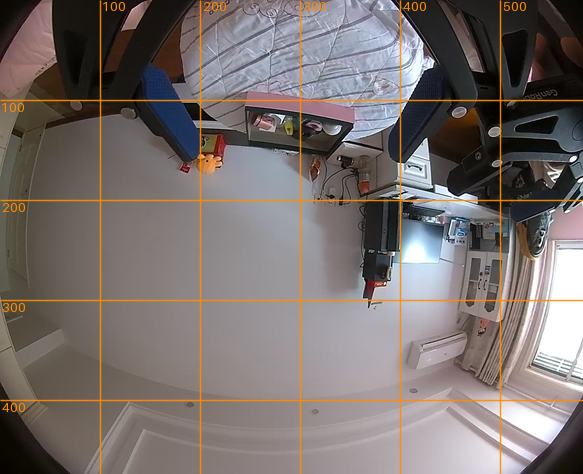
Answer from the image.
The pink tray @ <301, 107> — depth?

1.6 ft.

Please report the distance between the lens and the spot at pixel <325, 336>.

5.6 ft.

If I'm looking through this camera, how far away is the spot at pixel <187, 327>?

5.0 ft.

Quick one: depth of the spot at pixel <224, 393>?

5.1 ft.

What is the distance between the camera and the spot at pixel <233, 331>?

5.2 ft.

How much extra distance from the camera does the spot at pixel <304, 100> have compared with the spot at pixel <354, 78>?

0.3 ft.

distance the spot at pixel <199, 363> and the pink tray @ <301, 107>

6.5 ft.

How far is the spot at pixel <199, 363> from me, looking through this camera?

5.0 ft.

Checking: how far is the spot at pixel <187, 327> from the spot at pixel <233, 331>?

1.3 ft.

